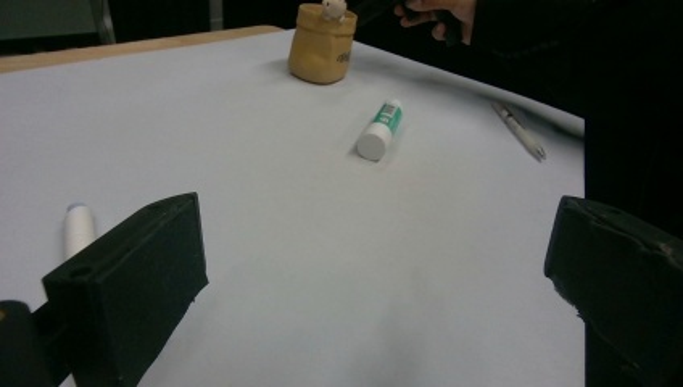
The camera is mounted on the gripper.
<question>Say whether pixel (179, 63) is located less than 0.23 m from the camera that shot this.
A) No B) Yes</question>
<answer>A) No</answer>
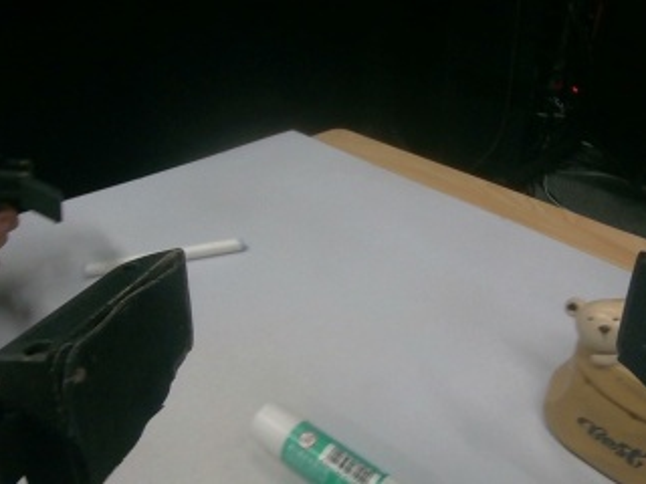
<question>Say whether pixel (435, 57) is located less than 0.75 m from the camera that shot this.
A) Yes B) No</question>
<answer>B) No</answer>
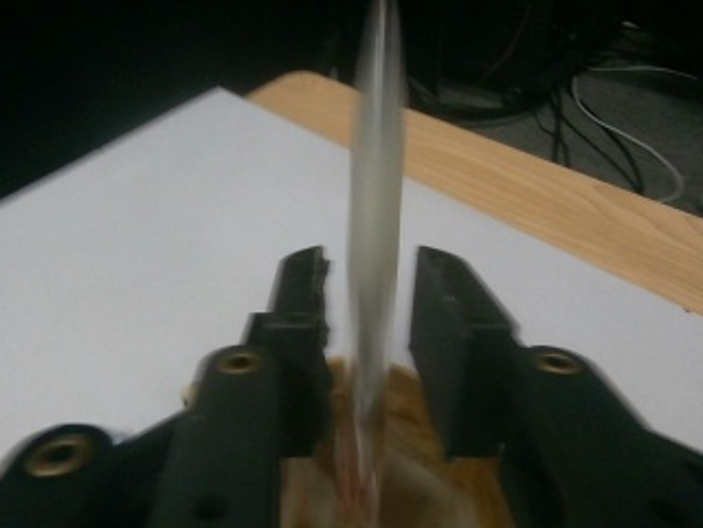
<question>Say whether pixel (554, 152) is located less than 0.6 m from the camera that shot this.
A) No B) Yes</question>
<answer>A) No</answer>
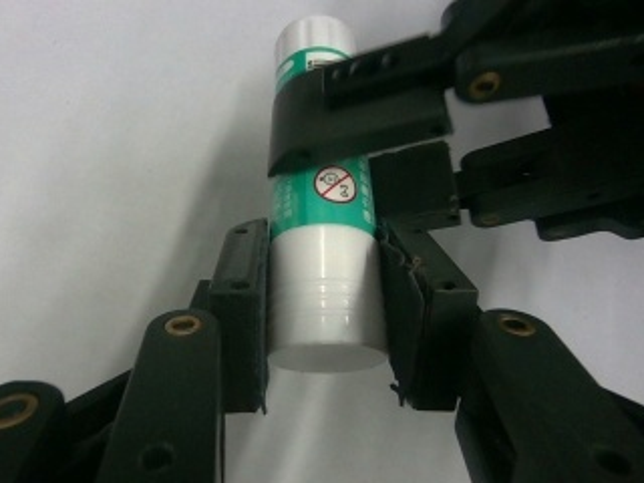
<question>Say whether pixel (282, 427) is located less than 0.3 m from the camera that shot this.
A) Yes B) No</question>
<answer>A) Yes</answer>
